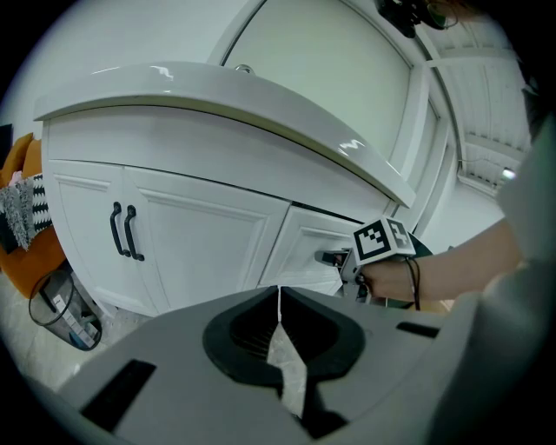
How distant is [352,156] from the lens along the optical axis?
0.178 metres

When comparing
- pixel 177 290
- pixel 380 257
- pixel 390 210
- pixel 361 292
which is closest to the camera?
pixel 380 257

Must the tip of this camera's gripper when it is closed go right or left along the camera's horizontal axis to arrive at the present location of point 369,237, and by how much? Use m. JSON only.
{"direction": "right", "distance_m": 0.138}

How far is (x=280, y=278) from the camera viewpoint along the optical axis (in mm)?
330

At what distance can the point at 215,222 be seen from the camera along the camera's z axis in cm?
21.3

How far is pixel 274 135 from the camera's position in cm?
17.2

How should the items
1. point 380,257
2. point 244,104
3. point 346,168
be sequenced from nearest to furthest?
1. point 244,104
2. point 380,257
3. point 346,168

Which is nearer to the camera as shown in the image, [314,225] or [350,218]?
[314,225]

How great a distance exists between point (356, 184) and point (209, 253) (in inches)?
13.23

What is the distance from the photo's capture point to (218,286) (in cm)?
29.1

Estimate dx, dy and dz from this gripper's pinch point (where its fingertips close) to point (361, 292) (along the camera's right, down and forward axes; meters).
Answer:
(0.141, 0.070, 0.083)

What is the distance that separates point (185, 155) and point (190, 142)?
2.0 cm

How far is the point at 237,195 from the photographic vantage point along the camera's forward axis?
20.2 cm

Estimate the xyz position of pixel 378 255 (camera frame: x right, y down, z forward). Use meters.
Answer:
(0.149, 0.048, 0.163)

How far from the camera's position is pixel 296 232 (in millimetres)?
270

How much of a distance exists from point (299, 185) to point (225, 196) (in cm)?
12.5

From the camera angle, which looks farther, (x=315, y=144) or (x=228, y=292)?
(x=228, y=292)

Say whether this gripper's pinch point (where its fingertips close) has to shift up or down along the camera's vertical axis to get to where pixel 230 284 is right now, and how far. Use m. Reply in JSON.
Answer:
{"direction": "down", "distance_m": 0.100}

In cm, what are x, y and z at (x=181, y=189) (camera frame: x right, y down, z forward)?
(-14.8, -5.1, 17.3)

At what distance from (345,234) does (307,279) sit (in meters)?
0.174

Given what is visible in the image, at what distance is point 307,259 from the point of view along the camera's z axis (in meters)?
0.327

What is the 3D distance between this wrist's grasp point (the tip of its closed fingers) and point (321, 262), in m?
0.204

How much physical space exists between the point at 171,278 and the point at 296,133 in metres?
0.381

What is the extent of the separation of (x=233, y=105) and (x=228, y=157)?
7.3 cm

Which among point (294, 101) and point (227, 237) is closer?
point (294, 101)

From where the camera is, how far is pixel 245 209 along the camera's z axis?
217 mm

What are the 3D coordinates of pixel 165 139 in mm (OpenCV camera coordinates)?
(-157, -117, 132)
